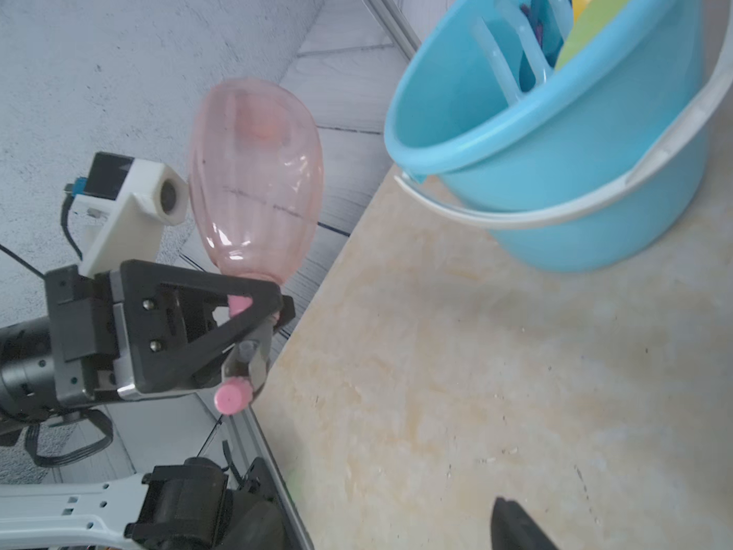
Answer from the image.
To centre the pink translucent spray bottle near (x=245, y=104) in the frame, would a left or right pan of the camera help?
left

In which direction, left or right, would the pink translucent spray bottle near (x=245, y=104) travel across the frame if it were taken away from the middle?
left

